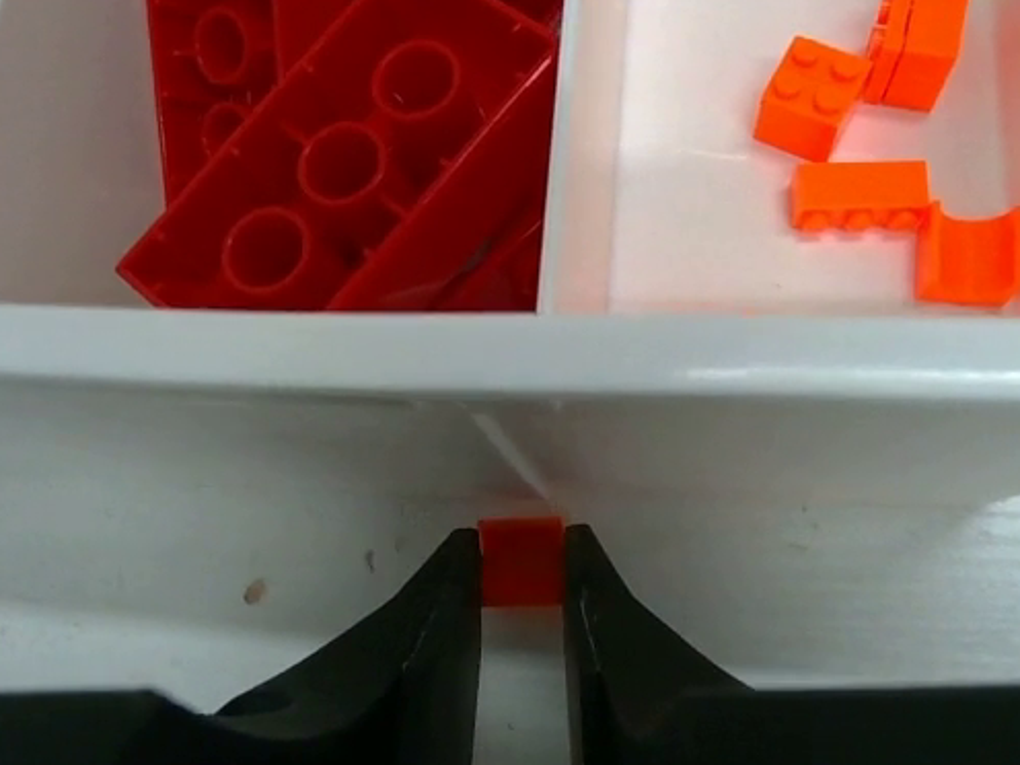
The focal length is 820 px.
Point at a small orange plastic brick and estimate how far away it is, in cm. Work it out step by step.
Position in the image: (811, 95)
Edges: (770, 82), (850, 114)
Size in pixels = √((850 − 770)² + (114 − 82)²) = 86 px
Actual size ≈ 1.6 cm
Distance = focal length × actual size ÷ size in pixels = 820 × 1.6 ÷ 86 = 15.3 cm
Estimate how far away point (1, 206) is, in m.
0.12
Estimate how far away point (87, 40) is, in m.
0.13
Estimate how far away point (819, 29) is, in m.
0.17
